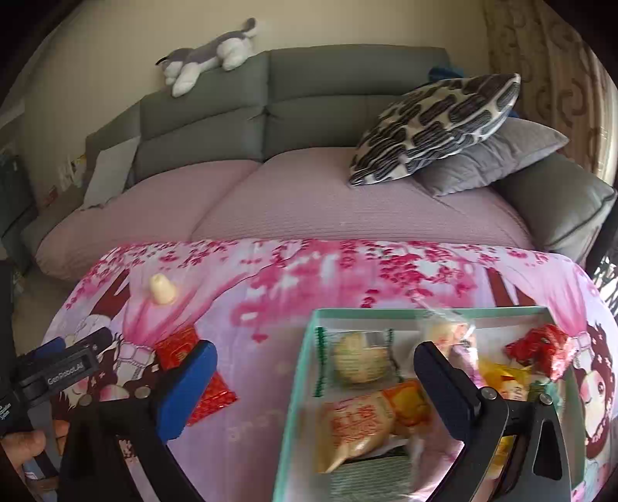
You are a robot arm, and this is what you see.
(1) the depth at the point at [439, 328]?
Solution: 0.174 m
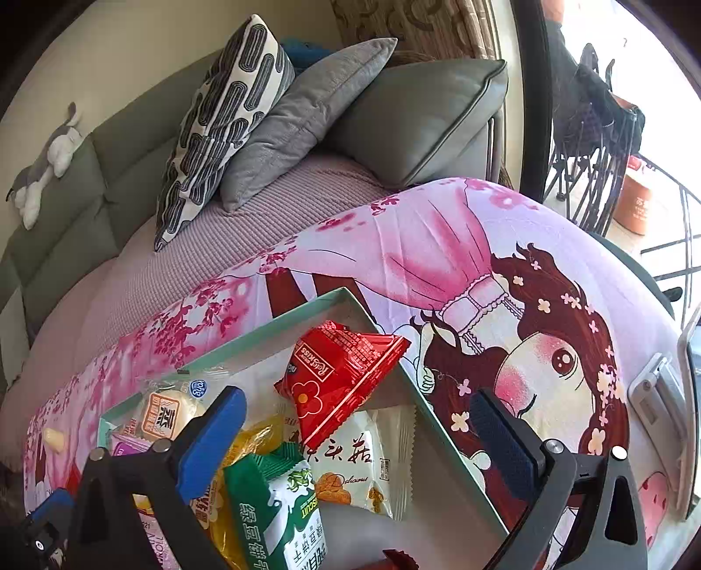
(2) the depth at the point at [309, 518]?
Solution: 0.099 m
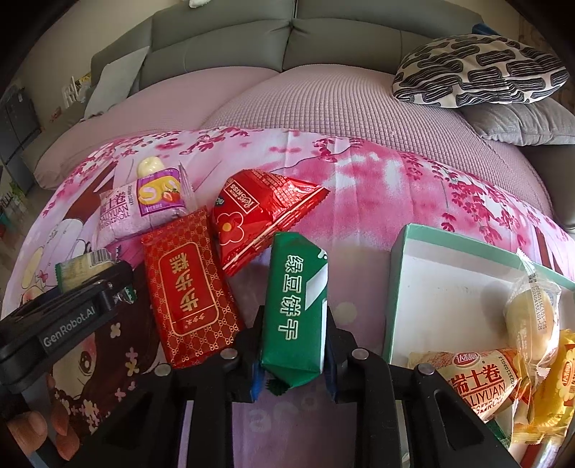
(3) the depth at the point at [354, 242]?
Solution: 0.151 m
